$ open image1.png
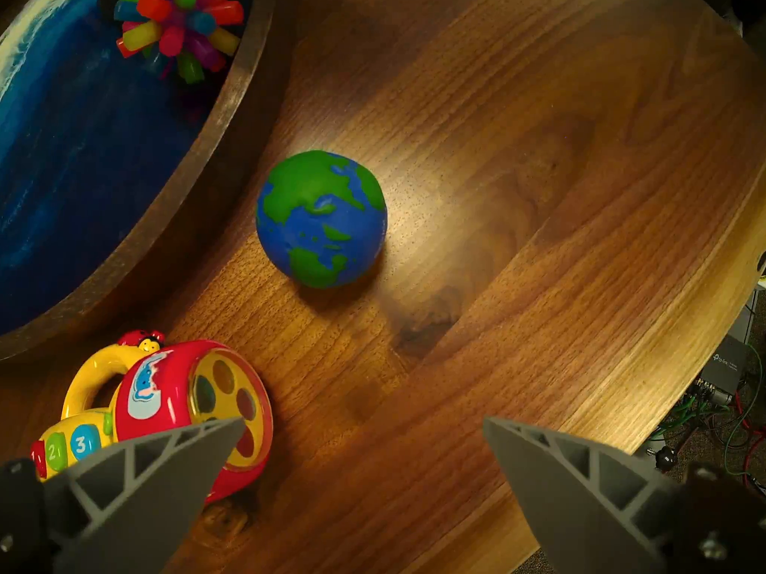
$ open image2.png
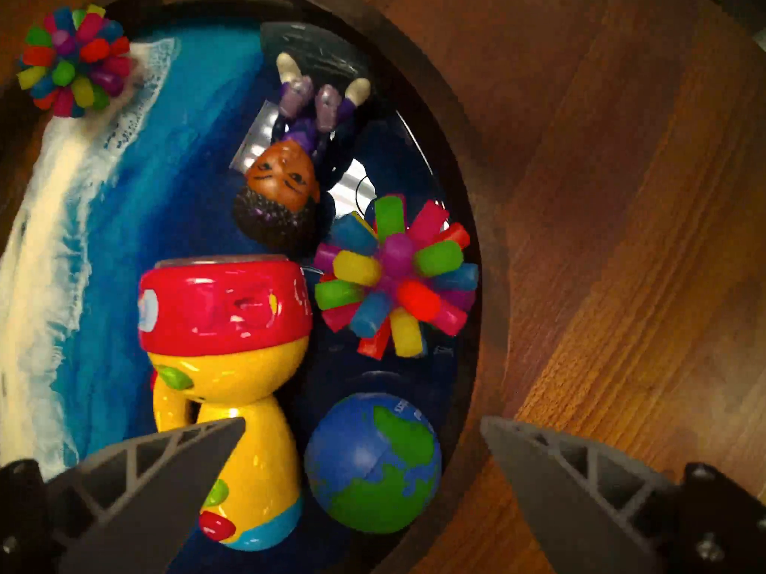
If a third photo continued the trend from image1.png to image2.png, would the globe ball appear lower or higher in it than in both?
lower
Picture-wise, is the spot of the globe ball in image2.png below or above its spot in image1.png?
below
